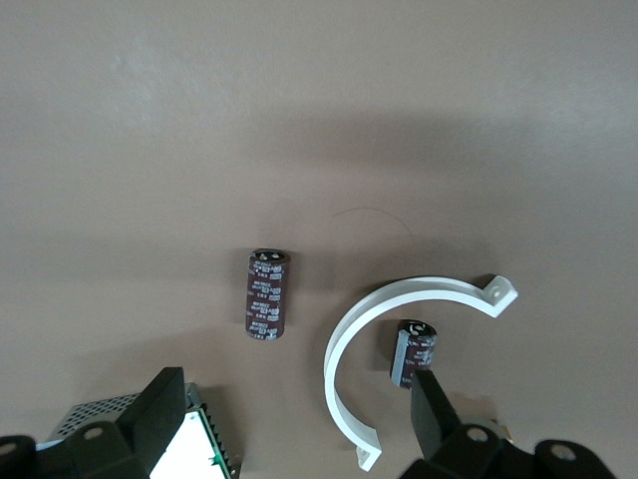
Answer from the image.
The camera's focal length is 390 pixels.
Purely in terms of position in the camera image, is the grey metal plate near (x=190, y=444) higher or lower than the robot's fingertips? Lower
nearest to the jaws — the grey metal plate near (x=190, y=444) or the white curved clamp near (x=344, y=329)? The white curved clamp
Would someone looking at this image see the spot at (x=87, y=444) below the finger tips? Yes
